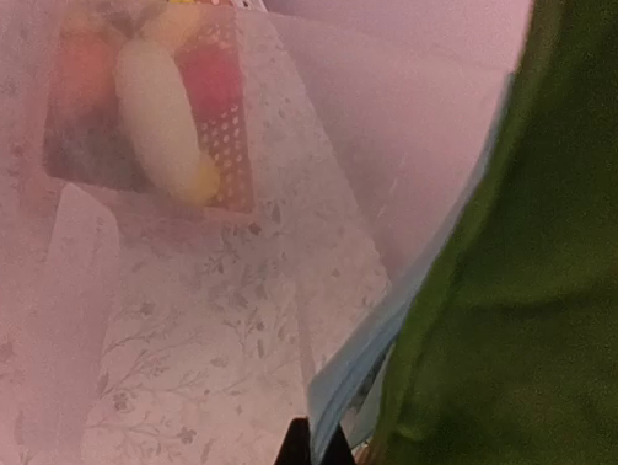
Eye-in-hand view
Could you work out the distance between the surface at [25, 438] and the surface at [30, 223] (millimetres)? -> The estimated distance from the surface at [30, 223] to the surface at [25, 438] is 165 mm.
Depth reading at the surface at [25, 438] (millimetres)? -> The range from the camera to the surface at [25, 438] is 231 mm.
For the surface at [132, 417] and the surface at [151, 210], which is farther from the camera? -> Between the surface at [132, 417] and the surface at [151, 210], the object deeper in the scene is the surface at [151, 210].
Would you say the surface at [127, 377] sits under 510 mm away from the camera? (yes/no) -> yes
